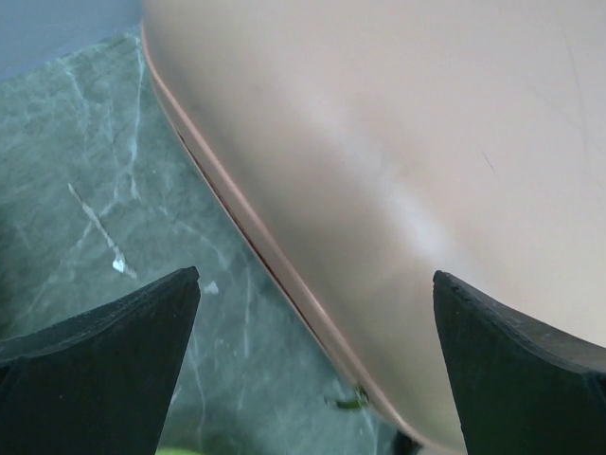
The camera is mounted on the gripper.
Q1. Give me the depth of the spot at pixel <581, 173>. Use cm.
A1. Estimated at 20.9 cm.

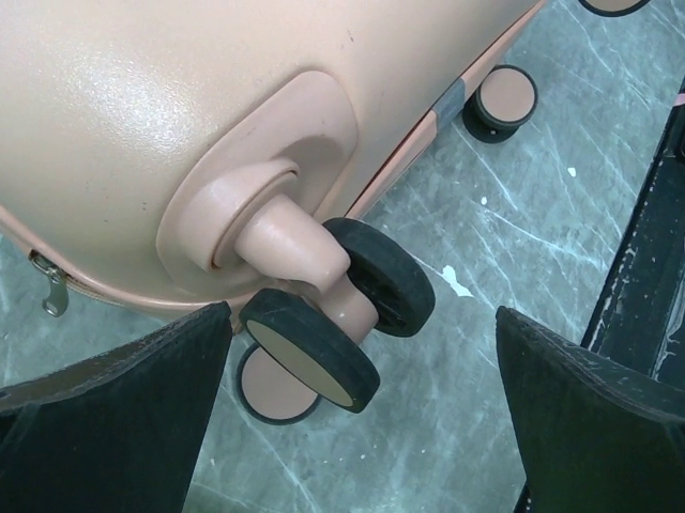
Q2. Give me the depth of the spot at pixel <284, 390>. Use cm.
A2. Estimated at 31.1 cm.

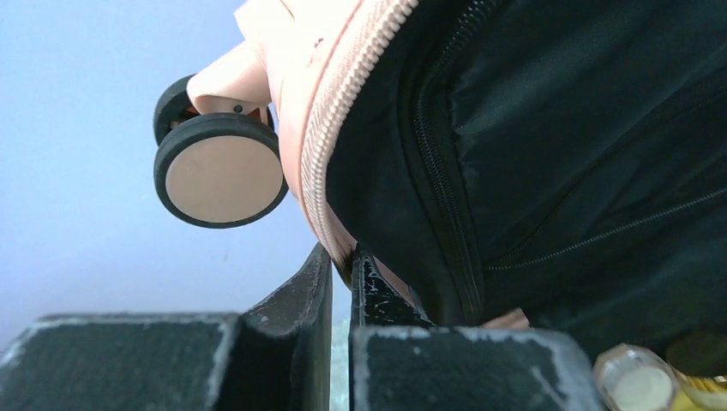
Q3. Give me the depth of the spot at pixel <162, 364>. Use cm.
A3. Estimated at 3.1 cm.

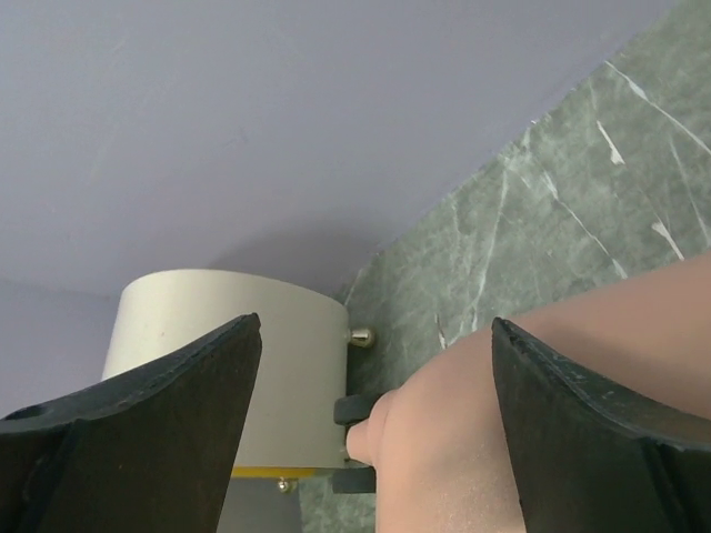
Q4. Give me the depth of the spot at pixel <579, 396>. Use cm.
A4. Estimated at 8.2 cm.

